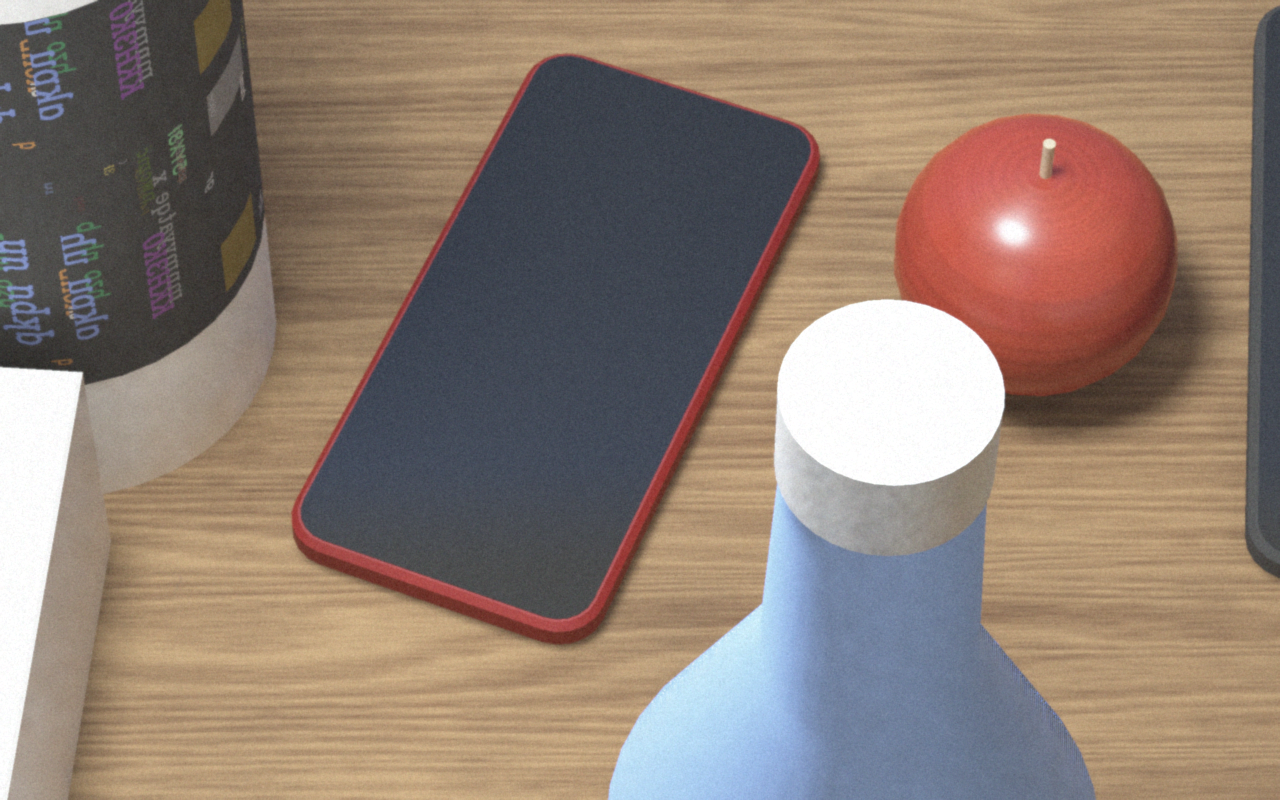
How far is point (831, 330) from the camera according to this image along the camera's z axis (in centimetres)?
59.4

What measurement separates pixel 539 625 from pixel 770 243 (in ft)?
0.361

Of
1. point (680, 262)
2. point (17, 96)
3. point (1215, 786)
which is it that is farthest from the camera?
point (680, 262)

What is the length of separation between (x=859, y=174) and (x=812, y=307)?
39 mm

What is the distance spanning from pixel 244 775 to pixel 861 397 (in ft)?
1.120

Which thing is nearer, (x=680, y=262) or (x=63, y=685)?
(x=63, y=685)

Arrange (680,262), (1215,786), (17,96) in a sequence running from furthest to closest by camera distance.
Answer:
(680,262), (1215,786), (17,96)

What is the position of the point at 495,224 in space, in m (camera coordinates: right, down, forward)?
(-0.032, -0.039, 0.972)

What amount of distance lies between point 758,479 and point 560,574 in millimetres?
52

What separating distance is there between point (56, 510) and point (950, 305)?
19.3 centimetres

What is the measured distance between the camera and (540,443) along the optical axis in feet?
3.080

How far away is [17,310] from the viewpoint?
886 millimetres

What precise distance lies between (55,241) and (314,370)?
0.105 metres

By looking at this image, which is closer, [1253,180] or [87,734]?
[87,734]

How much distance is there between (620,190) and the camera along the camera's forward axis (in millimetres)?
978

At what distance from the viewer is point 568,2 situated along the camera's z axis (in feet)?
3.347

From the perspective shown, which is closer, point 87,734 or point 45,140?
point 45,140

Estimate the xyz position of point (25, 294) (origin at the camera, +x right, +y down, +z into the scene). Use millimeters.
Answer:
(-122, -21, 881)

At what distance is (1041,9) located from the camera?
1.019 meters

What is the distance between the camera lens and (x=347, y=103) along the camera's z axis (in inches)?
39.47

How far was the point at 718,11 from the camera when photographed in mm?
1019

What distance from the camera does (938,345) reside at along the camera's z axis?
1.943 ft

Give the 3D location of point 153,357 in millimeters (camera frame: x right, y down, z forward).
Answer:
(-100, -9, 910)
